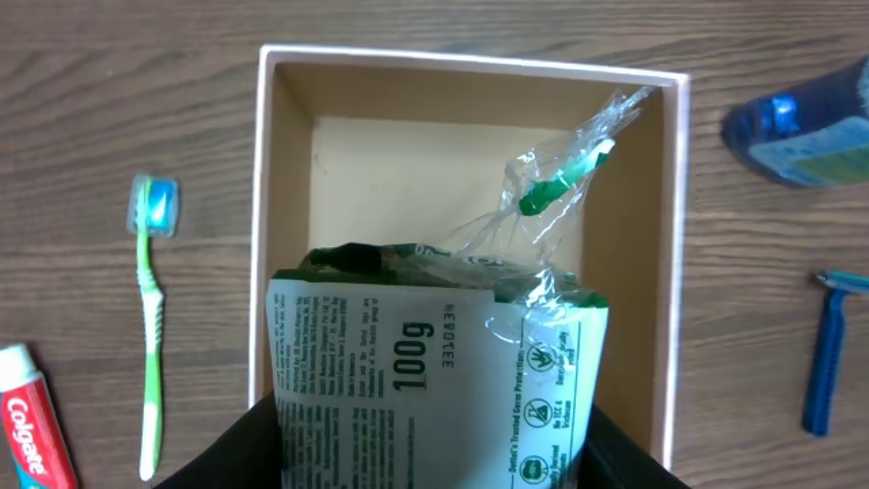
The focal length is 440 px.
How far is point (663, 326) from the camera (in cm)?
20.3
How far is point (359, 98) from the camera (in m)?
0.242
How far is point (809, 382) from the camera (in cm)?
31.1
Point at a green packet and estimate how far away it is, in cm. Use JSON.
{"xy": [436, 345], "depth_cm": 6.8}
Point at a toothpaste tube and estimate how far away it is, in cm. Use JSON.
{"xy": [44, 466], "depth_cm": 25.9}
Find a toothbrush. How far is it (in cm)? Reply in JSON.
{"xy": [152, 296], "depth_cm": 27.3}
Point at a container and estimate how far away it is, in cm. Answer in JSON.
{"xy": [394, 128], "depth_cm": 28.7}
